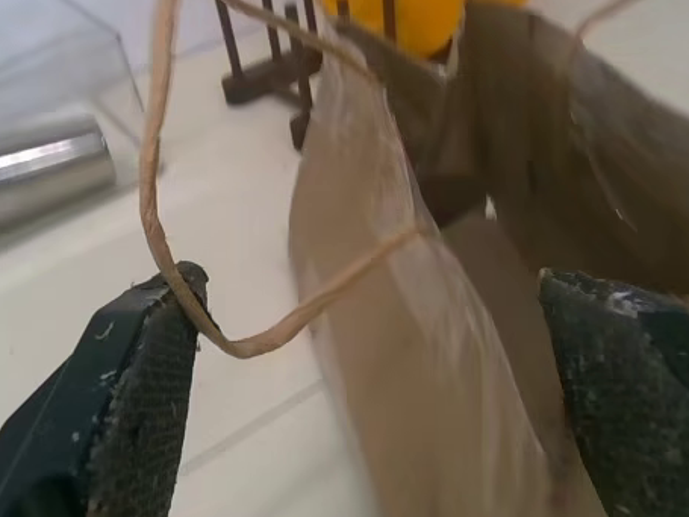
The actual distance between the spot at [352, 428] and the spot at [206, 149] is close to 24 centimeters.
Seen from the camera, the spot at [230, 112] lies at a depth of 44 centimeters.
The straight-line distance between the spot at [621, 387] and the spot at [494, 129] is 18 centimeters.
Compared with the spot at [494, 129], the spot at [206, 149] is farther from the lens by 16 centimeters.
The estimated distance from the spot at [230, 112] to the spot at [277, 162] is 9 centimeters.
